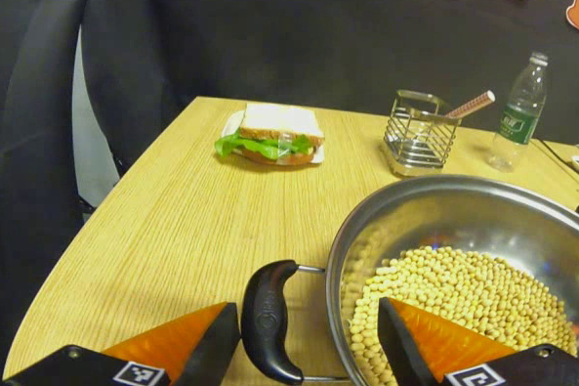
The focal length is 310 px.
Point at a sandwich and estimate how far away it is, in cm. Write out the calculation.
Location: (276, 138)
Opposite edges: (237, 129), (323, 140)
Size in the image = √((323 − 237)² + (140 − 129)²) = 87 px
Real size ≈ 10.5 cm
Depth = focal length × real size / size in the image = 310 × 10.5 / 87 = 37.4 cm
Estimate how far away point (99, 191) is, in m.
0.613
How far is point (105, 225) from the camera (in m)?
0.234
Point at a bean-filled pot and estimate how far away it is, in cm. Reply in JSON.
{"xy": [472, 214], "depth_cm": 25.4}
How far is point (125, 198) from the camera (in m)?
0.272
